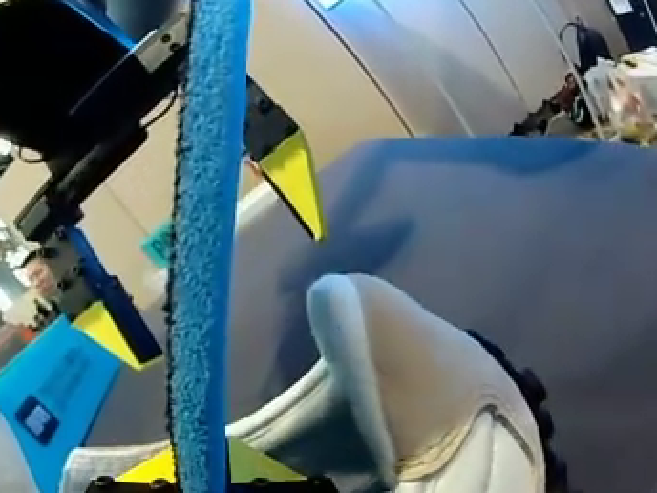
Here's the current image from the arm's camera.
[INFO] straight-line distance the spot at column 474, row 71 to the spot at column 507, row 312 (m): 2.27
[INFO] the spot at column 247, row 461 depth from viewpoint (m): 0.09
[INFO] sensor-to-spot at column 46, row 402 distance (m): 0.39
